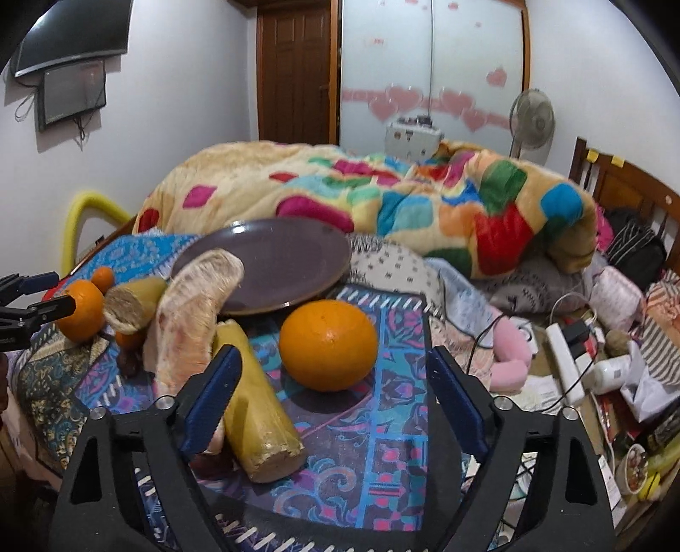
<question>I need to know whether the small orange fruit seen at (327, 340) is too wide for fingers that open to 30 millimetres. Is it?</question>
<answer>yes</answer>
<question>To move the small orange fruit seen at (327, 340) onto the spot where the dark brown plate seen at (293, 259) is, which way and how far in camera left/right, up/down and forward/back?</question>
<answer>left by 39 millimetres, then up by 58 millimetres, then forward by 139 millimetres</answer>
